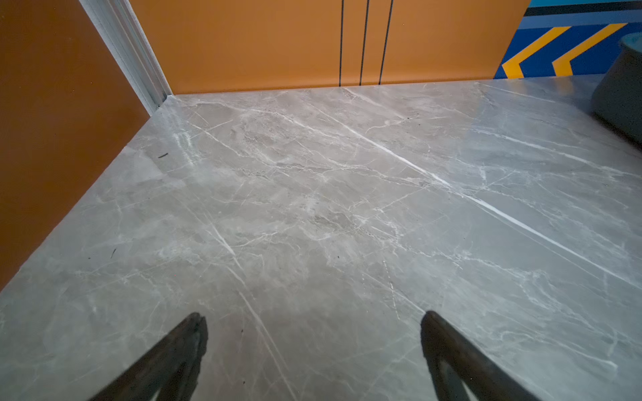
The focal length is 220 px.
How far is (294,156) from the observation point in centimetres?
26.9

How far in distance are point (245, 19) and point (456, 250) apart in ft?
1.344

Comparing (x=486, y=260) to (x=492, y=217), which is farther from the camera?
(x=492, y=217)

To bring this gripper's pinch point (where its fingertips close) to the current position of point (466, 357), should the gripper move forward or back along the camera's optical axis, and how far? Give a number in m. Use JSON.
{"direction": "back", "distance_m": 0.023}

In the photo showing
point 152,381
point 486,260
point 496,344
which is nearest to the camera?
point 152,381

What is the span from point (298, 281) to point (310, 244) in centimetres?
3.2

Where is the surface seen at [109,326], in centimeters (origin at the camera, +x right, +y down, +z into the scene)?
(-14.6, 8.7, 16.1)

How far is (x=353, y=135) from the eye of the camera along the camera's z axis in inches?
11.35

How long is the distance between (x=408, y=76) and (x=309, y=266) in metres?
0.386

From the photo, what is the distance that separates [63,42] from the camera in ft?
0.878

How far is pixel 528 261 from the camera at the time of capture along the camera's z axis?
0.173 meters

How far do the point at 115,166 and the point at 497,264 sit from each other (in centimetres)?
40.6

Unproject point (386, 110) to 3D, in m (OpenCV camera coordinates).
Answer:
(0.106, -0.117, 0.323)

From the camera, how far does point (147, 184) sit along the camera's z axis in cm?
25.2

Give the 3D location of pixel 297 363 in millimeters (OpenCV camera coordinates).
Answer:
(-9, 98, 141)

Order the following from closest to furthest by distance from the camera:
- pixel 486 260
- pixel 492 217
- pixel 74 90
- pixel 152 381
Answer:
pixel 152 381 < pixel 486 260 < pixel 492 217 < pixel 74 90

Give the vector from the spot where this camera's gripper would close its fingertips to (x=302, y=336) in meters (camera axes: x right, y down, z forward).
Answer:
(-0.006, 0.036, 0.056)

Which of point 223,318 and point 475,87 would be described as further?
point 475,87

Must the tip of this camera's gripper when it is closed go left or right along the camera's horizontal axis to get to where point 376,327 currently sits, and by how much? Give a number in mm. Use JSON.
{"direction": "right", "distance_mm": 43}

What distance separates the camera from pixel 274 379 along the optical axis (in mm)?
137

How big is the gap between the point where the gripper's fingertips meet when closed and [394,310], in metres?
0.088

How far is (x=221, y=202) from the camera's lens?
0.752 feet

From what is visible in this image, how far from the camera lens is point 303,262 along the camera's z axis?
183 mm

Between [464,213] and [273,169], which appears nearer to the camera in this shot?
[464,213]

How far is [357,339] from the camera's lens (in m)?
0.147

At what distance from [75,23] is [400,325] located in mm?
480

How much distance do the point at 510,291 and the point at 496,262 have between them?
0.82 inches
